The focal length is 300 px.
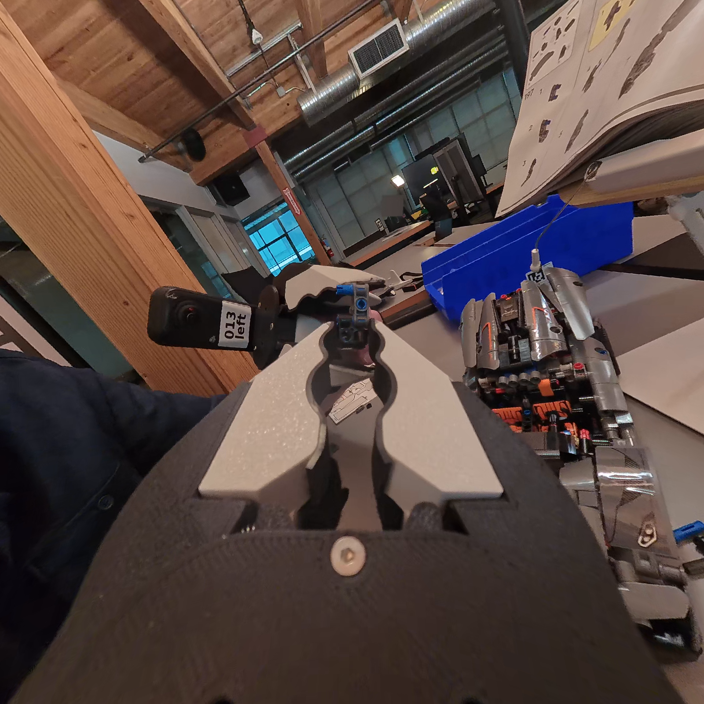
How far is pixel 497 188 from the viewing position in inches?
136.67

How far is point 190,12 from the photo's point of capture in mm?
2816

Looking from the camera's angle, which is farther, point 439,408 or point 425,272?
point 425,272

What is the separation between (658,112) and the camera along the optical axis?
6.30 inches

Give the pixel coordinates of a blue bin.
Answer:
[530, 242]

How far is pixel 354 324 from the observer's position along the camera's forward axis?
0.477 ft

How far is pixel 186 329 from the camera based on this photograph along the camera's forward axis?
0.228 m

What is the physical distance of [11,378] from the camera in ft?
0.957

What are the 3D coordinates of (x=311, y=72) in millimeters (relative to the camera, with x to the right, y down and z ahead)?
(-572, -3975, 4205)

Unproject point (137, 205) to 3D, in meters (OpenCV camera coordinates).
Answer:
(-0.490, -0.334, 0.674)

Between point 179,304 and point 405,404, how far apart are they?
20.4 cm

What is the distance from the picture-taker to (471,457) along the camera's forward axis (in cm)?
7.1

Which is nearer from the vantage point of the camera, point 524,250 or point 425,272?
point 524,250

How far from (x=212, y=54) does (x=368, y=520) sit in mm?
4993

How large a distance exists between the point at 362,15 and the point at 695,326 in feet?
18.890

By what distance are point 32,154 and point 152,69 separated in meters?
3.991

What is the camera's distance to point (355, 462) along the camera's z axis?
35.0 cm

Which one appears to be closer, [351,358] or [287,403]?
[287,403]
